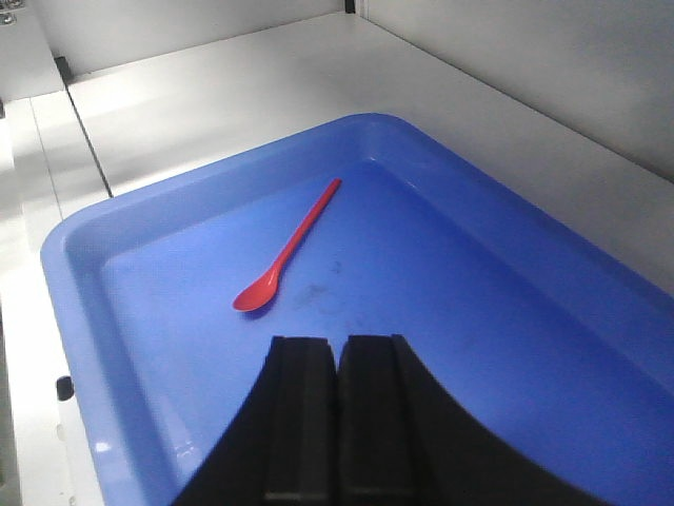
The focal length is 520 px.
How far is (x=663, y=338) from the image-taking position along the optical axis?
0.249 metres

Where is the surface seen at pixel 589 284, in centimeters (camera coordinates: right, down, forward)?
(13.4, 2.6, 27.7)

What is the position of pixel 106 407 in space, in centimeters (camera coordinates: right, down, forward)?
(-9.9, 7.4, 22.6)

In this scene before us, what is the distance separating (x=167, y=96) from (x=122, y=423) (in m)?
0.380

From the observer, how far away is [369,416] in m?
0.088

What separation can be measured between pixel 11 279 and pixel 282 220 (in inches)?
6.88

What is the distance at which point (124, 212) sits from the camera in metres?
0.328

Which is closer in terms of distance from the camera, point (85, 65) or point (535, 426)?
point (535, 426)

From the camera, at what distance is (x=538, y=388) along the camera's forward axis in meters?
0.259

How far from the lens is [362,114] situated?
15.83 inches

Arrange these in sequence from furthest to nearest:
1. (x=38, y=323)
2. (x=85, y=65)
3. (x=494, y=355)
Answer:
1. (x=85, y=65)
2. (x=38, y=323)
3. (x=494, y=355)

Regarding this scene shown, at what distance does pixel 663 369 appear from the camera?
0.249 metres

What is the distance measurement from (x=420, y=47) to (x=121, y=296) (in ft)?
1.433

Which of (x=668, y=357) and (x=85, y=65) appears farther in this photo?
(x=85, y=65)

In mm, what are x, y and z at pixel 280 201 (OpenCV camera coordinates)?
(-40, -24, 373)

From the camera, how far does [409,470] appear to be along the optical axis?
7.3cm

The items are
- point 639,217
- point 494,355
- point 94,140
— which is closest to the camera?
point 494,355

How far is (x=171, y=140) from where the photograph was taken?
459 millimetres

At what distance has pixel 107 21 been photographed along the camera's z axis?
0.533 meters

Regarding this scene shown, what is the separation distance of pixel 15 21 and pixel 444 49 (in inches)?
16.13

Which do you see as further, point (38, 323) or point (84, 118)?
point (84, 118)

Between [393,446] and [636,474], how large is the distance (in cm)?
20.5

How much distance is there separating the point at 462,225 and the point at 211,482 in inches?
11.64
